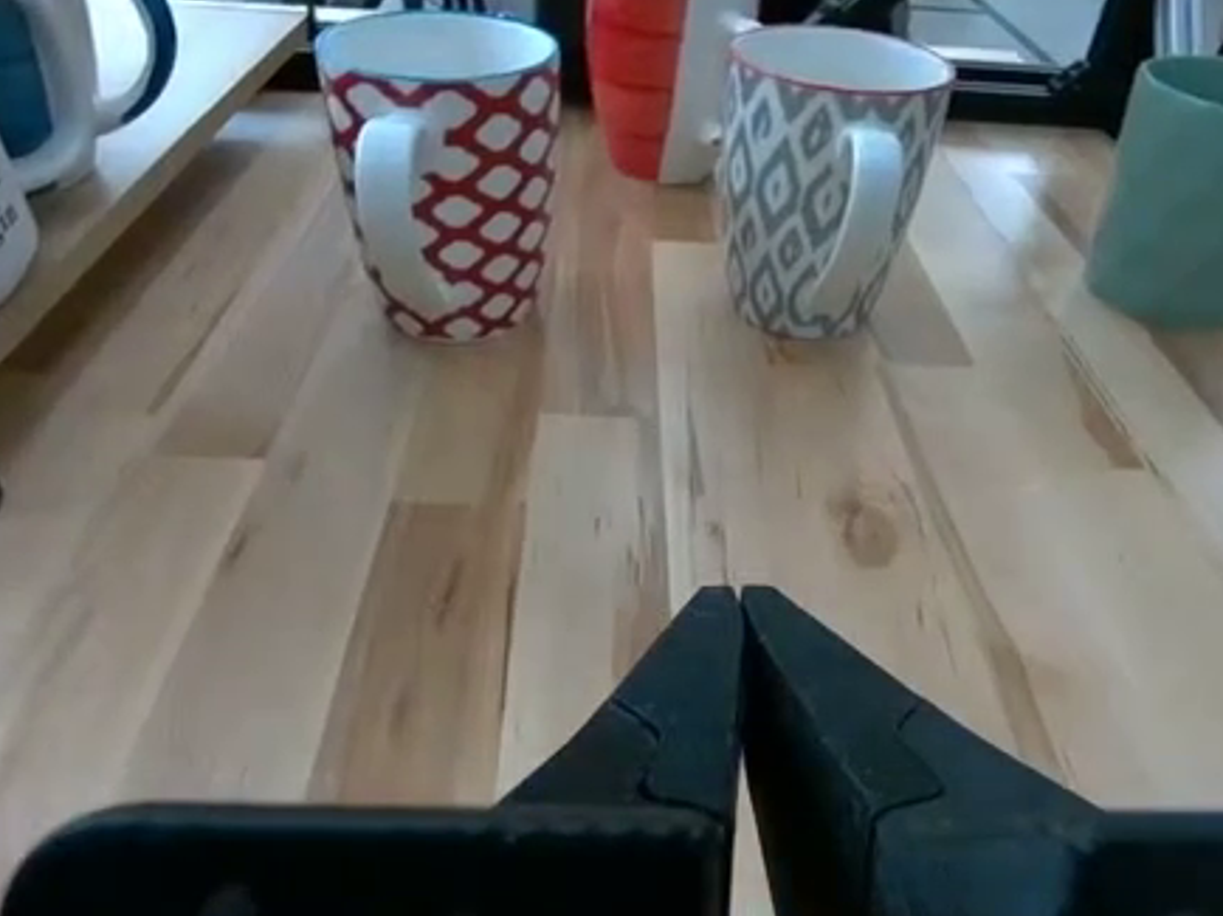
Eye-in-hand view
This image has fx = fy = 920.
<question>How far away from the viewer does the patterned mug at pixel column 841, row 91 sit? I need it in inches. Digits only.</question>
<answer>12.1</answer>
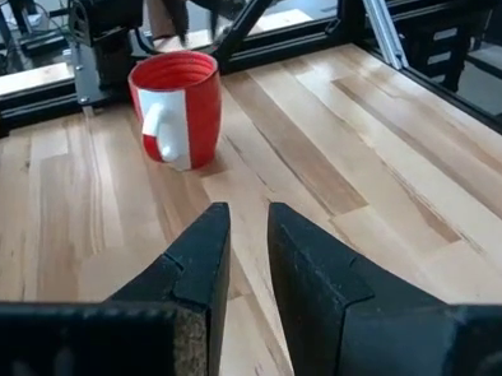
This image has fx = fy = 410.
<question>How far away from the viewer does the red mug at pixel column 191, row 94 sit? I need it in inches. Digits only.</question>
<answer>15.0</answer>
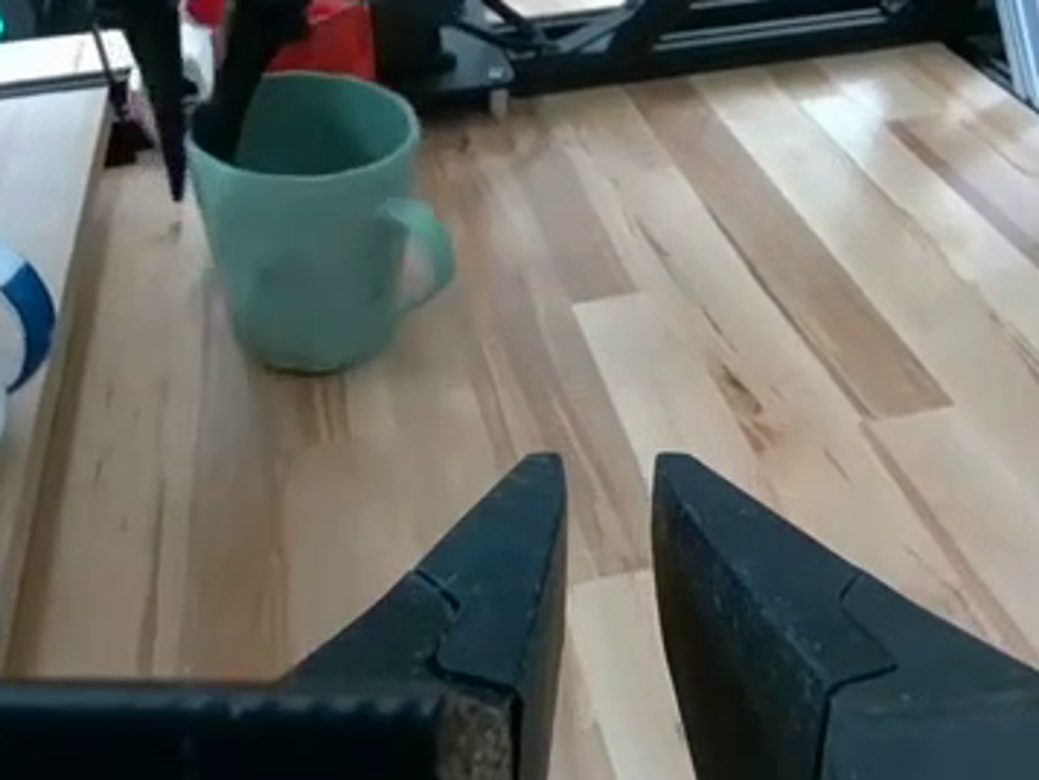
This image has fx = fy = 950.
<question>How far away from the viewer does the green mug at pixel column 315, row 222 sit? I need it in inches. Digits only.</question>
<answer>13.7</answer>
